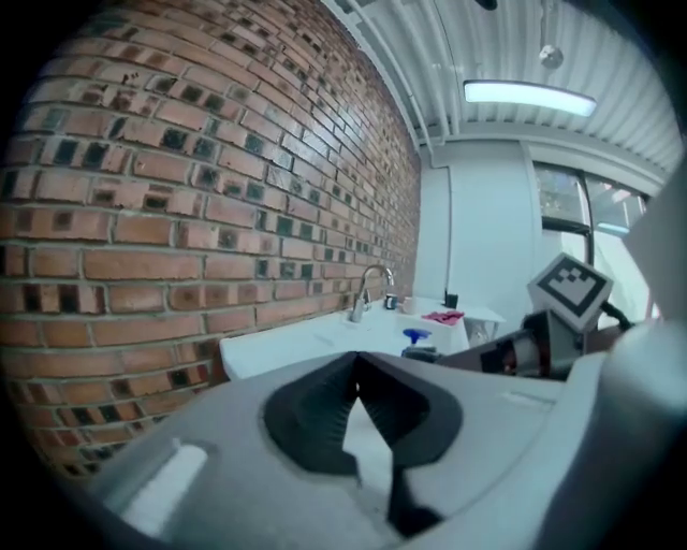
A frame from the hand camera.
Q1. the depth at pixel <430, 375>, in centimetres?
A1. 6.5 centimetres.

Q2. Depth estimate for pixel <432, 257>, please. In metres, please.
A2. 1.704 metres.

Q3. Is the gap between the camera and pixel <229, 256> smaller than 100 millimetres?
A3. No.

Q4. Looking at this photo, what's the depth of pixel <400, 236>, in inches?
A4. 48.5 inches.

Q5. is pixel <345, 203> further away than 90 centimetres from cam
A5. No.

